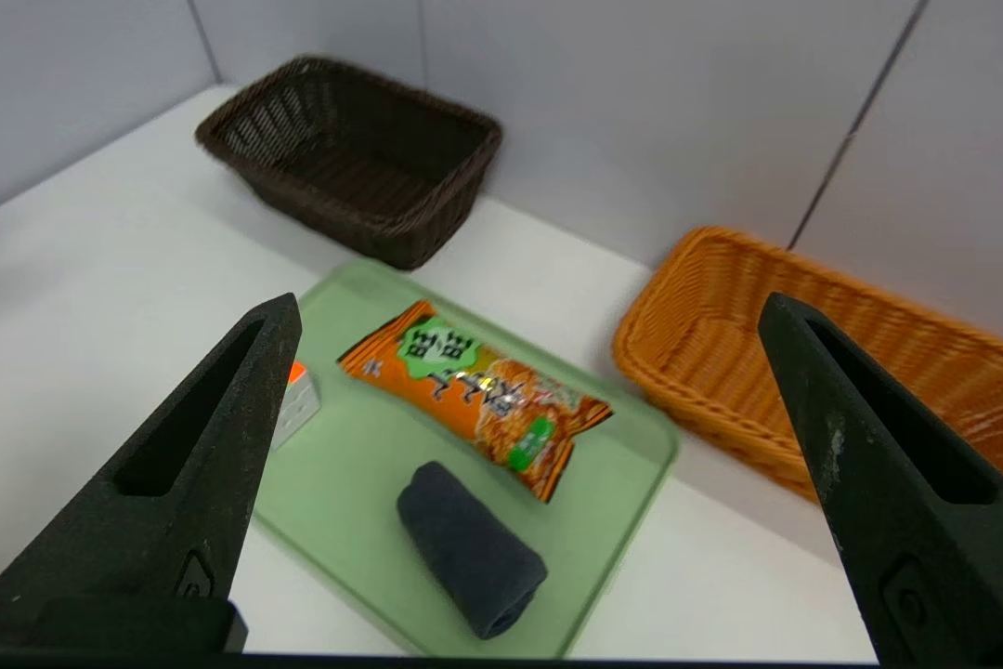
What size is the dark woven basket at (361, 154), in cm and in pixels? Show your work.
Real span ≈ 29.3 cm
Opposite edges: (231, 99), (471, 205)
Span in pixels = √((471 - 231)² + (205 - 99)²) = 262 px
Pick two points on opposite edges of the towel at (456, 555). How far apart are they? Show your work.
Real span ≈ 5.7 cm
Opposite edges: (437, 577), (493, 516)
Span in pixels = √((493 - 437)² + (577 - 516)²) = 83 px
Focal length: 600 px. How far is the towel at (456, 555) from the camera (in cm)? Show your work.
Distance = focal length × real span / span in pixels = 600 × 5.7 / 83 = 41.2 cm
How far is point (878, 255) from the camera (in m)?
0.49
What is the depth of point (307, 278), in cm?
63.4
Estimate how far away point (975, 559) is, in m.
0.06
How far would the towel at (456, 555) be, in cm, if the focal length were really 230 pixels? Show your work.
Distance = focal length × real span / span in pixels = 230 × 5.7 / 83 = 15.8 cm
